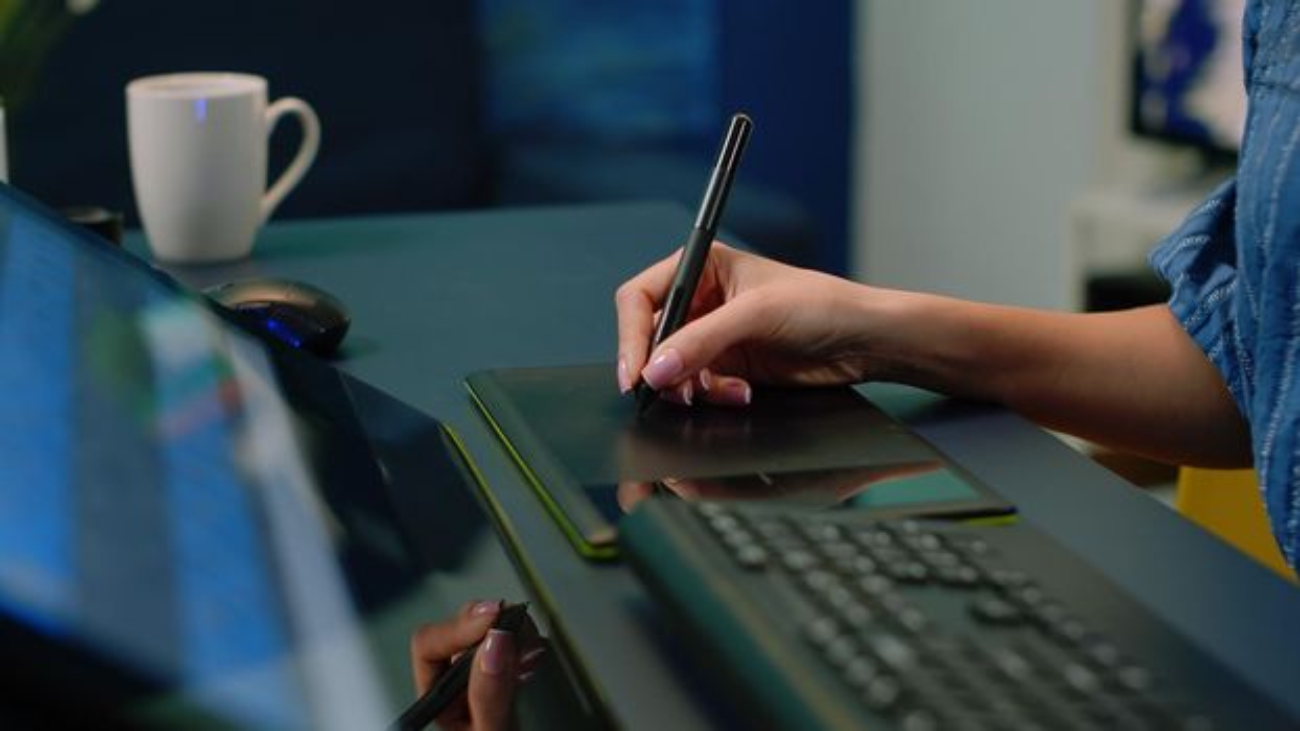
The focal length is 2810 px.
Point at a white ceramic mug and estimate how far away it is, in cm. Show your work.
Pixel: (207, 161)
Opposite edges: (191, 262), (222, 74)
Size in the image = √((222 - 191)² + (262 - 74)²) = 191 px
Physical size ≈ 11.1 cm
Depth = focal length × physical size / size in the image = 2810 × 11.1 / 191 = 163.3 cm
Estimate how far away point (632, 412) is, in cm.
122.6
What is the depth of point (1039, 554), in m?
1.043
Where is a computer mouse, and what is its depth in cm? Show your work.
Pixel: (287, 312)
Opposite edges: (210, 287), (345, 331)
Size in the image = √((345 - 210)² + (331 - 287)²) = 142 px
Physical size ≈ 7.0 cm
Depth = focal length × physical size / size in the image = 2810 × 7.0 / 142 = 138.5 cm
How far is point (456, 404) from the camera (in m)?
1.287
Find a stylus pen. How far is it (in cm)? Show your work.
Pixel: (699, 243)
Opposite edges: (638, 412), (745, 115)
Size in the image = √((745 - 638)² + (412 - 115)²) = 316 px
Physical size ≈ 14.5 cm
Depth = focal length × physical size / size in the image = 2810 × 14.5 / 316 = 128.9 cm
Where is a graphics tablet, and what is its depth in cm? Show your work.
Pixel: (713, 452)
Opposite edges: (496, 431), (1010, 506)
Size in the image = √((1010 - 496)² + (506 - 431)²) = 519 px
Physical size ≈ 21.7 cm
Depth = focal length × physical size / size in the image = 2810 × 21.7 / 519 = 117.5 cm
